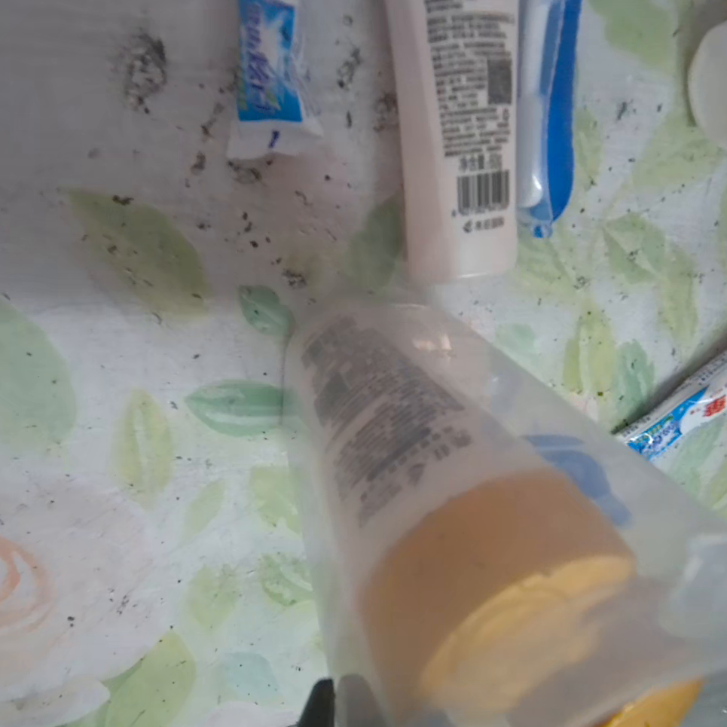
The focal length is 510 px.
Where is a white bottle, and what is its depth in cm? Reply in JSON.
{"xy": [453, 24], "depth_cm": 13.3}
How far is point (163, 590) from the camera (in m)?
0.19
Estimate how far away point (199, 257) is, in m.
0.15
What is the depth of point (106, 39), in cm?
13.1
